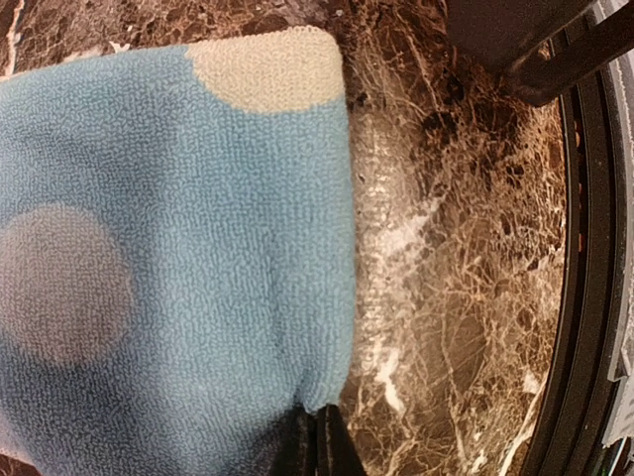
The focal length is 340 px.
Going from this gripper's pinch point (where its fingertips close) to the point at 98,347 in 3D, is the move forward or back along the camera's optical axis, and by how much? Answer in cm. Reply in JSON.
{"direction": "back", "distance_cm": 1.9}

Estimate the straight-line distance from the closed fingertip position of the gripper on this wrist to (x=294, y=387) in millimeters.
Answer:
21

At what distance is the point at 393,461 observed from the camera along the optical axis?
0.107 metres

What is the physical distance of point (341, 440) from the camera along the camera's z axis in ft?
0.227

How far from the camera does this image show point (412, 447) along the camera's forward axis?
10.8 cm

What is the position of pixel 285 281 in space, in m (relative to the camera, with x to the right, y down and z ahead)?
(-0.005, 0.010, 0.081)

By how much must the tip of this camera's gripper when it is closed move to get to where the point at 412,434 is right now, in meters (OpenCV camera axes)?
(0.036, 0.018, 0.015)

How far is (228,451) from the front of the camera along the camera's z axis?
7.9cm

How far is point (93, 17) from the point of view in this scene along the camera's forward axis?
8.6cm

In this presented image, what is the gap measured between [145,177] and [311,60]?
4.9 cm

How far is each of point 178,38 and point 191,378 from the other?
0.102 metres

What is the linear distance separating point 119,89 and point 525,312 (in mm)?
156

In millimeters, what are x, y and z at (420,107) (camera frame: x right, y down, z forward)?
(38, -45, 106)

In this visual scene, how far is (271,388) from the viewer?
80 millimetres

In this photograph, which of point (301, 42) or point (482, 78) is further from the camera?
point (482, 78)

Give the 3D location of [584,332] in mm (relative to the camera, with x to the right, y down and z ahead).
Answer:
(133, 45, 122)

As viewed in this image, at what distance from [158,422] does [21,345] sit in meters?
0.044

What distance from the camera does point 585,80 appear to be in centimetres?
12.2

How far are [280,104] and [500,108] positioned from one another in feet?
0.299

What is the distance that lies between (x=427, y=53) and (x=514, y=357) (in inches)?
4.81

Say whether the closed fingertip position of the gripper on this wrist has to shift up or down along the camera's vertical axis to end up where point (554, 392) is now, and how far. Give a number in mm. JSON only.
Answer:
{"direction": "down", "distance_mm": 18}

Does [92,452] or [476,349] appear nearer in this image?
[92,452]

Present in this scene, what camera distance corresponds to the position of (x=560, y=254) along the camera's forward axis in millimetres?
117

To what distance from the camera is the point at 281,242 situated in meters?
0.080

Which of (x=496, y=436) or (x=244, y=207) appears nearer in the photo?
(x=244, y=207)
